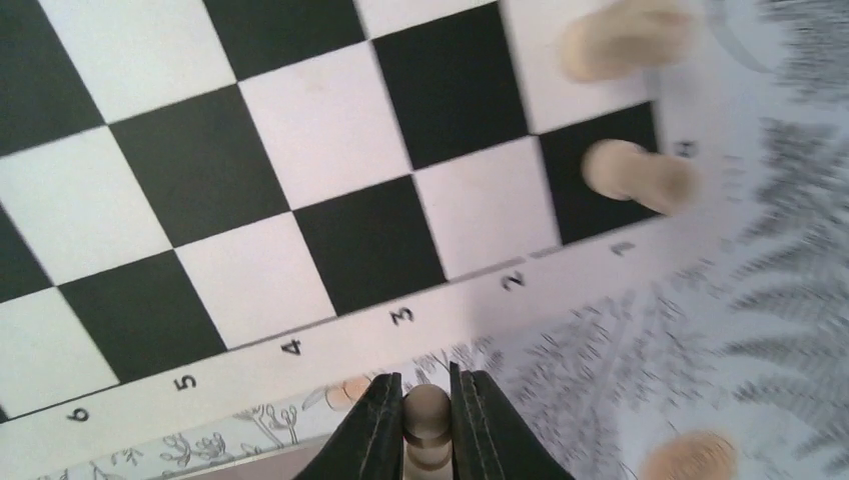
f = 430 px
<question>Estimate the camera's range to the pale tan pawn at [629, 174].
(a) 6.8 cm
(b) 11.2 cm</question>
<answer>(b)</answer>
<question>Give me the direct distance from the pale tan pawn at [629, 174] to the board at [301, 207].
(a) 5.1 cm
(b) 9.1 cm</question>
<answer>(b)</answer>
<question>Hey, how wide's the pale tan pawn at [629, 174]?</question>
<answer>1.2 cm</answer>
